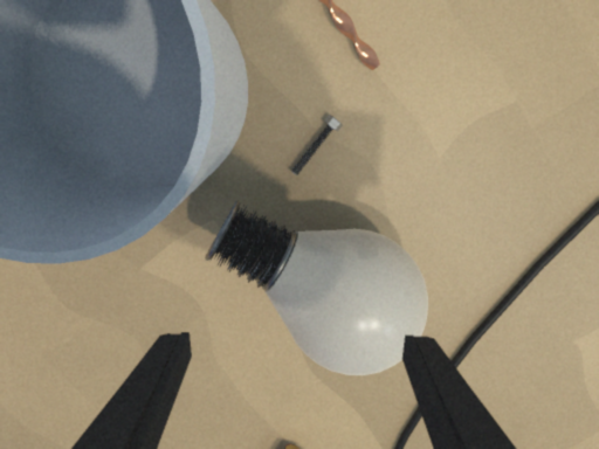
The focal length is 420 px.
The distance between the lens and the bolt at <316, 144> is 17.0 cm.
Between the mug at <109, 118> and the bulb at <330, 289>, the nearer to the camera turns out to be the bulb.
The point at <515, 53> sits 16.5 cm from the camera.
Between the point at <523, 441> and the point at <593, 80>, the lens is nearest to the point at <593, 80>.
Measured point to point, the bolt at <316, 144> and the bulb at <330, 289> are 6.2 cm apart.
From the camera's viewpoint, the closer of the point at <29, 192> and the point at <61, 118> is the point at <29, 192>.
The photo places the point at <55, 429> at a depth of 21.2 cm.
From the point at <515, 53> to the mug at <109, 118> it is 16.3 cm.
